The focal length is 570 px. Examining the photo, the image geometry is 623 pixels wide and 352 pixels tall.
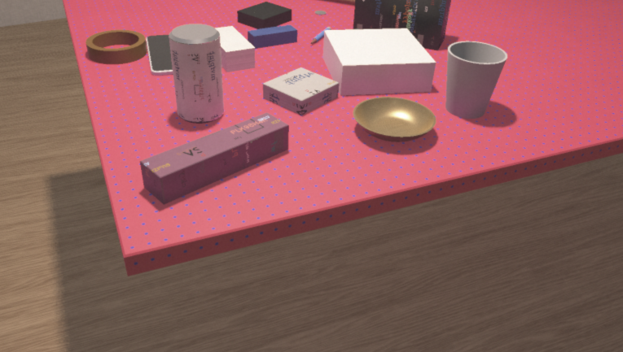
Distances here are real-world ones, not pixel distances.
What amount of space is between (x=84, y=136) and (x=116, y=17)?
96.4cm

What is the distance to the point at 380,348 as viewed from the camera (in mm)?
1286

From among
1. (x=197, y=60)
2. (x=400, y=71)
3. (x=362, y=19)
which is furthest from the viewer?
(x=362, y=19)

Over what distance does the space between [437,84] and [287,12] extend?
1.211 feet

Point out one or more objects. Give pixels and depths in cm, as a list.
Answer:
- box (377, 62): 86.9 cm
- can (197, 72): 74.8 cm
- bowl (394, 119): 82.1 cm

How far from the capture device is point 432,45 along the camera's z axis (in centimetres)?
105.0

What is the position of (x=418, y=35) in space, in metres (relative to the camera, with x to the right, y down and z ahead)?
(0.197, -0.260, 1.050)

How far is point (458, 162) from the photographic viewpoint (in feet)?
2.426

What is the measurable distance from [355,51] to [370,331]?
0.706 m

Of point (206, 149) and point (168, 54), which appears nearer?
point (206, 149)

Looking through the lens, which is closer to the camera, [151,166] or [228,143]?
[151,166]

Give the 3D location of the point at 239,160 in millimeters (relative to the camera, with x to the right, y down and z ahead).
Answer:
(-87, -19, 693)

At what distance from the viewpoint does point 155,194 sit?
64.7 centimetres

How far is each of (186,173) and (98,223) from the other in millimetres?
1074

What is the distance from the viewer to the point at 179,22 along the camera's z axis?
3.675 ft

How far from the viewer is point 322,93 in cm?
84.4

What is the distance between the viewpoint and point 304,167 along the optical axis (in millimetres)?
716

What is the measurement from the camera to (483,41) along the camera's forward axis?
1.104 metres
